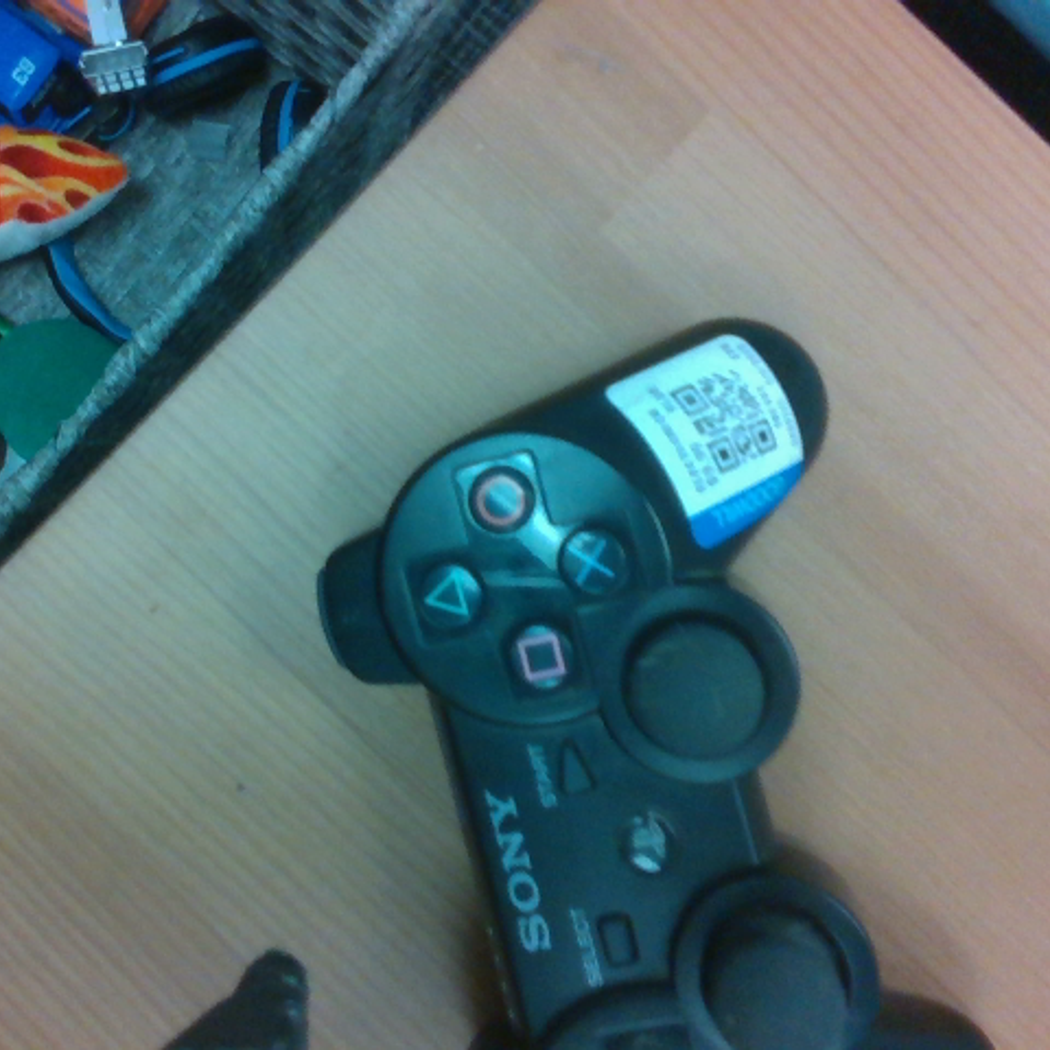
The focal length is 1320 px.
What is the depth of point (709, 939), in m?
0.20
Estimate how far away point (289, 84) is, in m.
0.65
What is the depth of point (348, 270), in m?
0.25
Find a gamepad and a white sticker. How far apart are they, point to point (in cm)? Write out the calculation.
Gamepad: at (613, 690), depth ~ 20.4 cm
White sticker: at (712, 410), depth ~ 21.7 cm
Difference across the image ~ 4.8 cm
Depth difference = 21.7 - 20.4 = 1.3 cm
Straight-line distance = sqrt(difference across the image**2 + depth difference**2) = sqrt(4.8**2 + 1.3**2) = 5.0 cm
